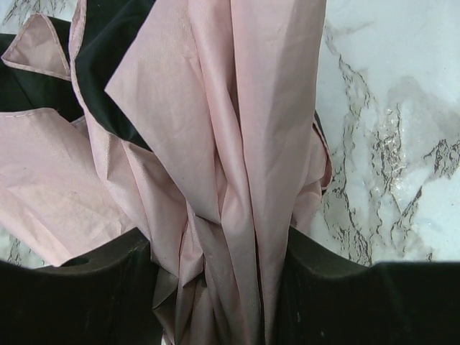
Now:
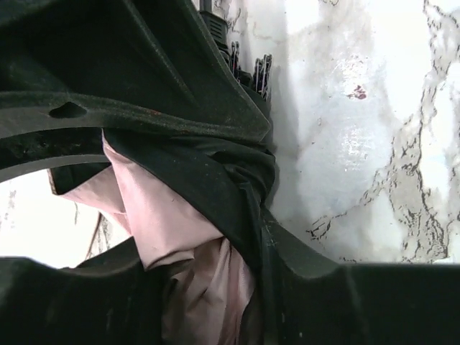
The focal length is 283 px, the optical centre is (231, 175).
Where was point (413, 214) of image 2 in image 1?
[344, 230]
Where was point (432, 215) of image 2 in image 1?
[358, 230]
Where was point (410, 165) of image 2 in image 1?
[338, 189]
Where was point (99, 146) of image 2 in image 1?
moved
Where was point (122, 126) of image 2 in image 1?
moved
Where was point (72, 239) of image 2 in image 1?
out of view
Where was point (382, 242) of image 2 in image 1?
hidden
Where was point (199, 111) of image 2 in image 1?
moved
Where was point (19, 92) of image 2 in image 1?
moved
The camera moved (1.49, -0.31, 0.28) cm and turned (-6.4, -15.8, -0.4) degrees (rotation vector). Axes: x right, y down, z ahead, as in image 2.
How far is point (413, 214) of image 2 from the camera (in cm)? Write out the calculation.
In image 1: (344, 230)
Lens distortion: small
Without the rotation = (344, 230) rotated by (6.4, 15.8, 0.4) degrees = (445, 205)
Parallax in x = 445 - 413 = 32 px
Pixels from centre = 445 - 231 = 214 px
Depth = (focal length * move right - pixels from centre * move ahead) / parallax = (283 * 1.49 - 214 * 0.28) / 32 = (421.67 - 59.92) / 32 = 361.75 / 32 = 11.3 cm
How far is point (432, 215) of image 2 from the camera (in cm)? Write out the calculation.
In image 1: (358, 230)
Lens distortion: small
Without the rotation = (358, 230) rotated by (6.4, 15.8, 0.4) degrees = (464, 206)
Parallax in x = 464 - 432 = 32 px
Pixels from centre = 464 - 231 = 233 px
Depth = (focal length * move right - pixels from centre * move ahead) / parallax = (283 * 1.49 - 233 * 0.28) / 32 = (421.67 - 65.24) / 32 = 356.43 / 32 = 11.1 cm
